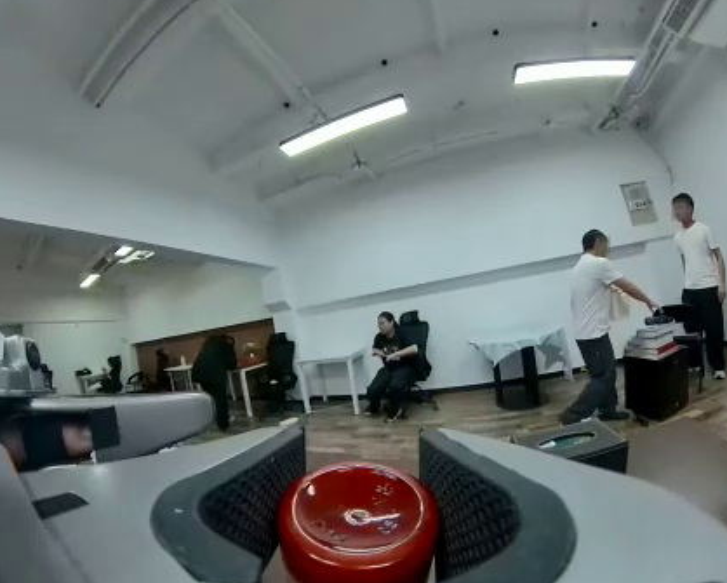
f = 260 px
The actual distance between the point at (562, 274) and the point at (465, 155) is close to 6.8 ft.
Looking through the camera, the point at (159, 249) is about 8.0 ft away.
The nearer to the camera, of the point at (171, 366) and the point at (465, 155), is the point at (465, 155).
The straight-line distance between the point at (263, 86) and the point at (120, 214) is 6.3 ft.
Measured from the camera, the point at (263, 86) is 7.5 ft away.
